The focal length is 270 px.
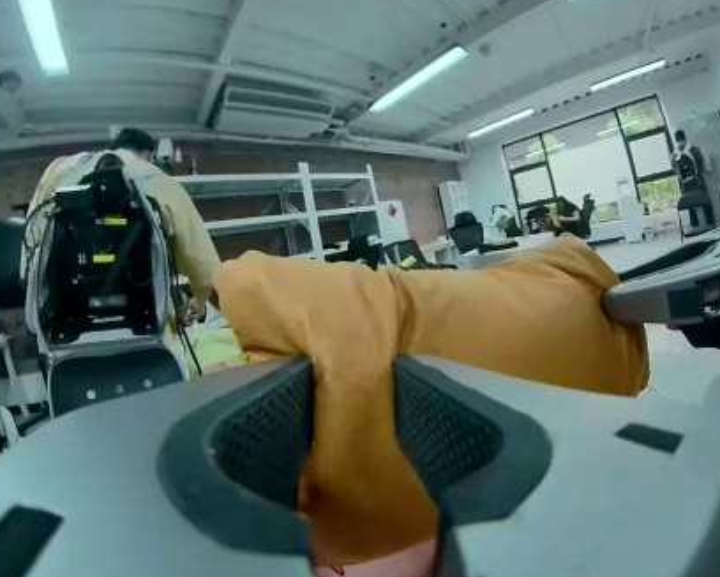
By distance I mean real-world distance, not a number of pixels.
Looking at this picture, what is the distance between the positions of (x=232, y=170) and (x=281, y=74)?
121.6 cm

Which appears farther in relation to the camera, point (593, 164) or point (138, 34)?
point (593, 164)

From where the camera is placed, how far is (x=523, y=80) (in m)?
2.78

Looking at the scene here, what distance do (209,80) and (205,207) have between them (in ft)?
4.12

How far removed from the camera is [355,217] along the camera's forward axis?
3.49 meters

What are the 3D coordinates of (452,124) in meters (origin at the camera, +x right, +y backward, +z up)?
(1.621, -3.820, 2.705)

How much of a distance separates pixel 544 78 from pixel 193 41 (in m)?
4.37

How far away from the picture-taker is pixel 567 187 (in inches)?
172.73

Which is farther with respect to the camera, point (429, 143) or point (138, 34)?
point (429, 143)

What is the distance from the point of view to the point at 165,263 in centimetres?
55.1

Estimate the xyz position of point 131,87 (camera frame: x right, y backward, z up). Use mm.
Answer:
(-2104, -1481, 1695)

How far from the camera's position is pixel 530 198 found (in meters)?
4.83

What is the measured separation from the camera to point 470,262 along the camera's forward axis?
2012 millimetres

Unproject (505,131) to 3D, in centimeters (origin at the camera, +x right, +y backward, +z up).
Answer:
(309.4, -450.7, 310.0)

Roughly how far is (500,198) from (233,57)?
5.38 meters

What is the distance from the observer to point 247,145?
2673 mm

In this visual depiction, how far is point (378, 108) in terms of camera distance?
248.4 centimetres

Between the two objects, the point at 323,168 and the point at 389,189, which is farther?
the point at 389,189

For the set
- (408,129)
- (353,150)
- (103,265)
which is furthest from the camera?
(408,129)

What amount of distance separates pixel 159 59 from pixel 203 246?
1.75 metres

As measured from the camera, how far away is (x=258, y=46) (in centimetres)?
154.8

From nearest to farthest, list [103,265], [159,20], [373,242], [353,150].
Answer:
[103,265]
[159,20]
[373,242]
[353,150]

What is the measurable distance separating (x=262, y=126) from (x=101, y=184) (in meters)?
2.62
